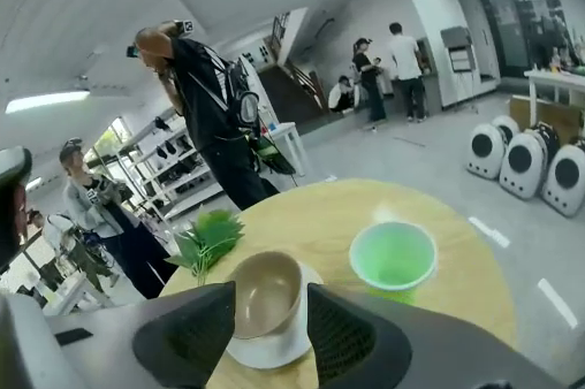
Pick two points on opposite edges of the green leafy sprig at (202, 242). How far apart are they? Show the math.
Actual size ≈ 16.5 cm
Edges: (182, 266), (230, 210)
Size in the image = sqrt((230 - 182)^2 + (266 - 210)^2) = 74 px
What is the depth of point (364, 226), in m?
0.26
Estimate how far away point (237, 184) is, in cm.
95.9
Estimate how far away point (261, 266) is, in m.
0.23
